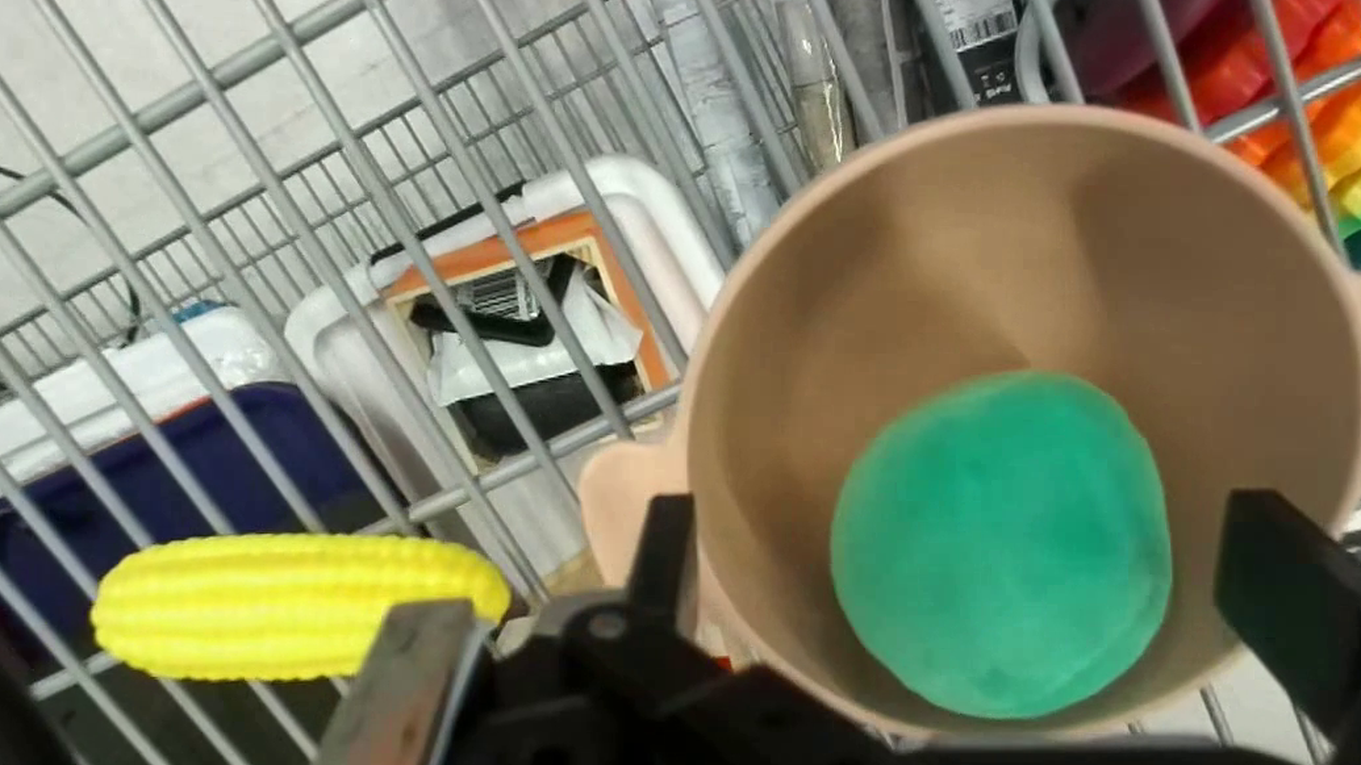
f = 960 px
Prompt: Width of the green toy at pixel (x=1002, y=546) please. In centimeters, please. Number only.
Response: 7

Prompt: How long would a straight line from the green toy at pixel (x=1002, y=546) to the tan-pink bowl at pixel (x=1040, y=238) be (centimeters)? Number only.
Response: 6

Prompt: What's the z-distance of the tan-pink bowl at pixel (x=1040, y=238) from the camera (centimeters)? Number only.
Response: 19

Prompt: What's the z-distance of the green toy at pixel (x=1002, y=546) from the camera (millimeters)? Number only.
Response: 184

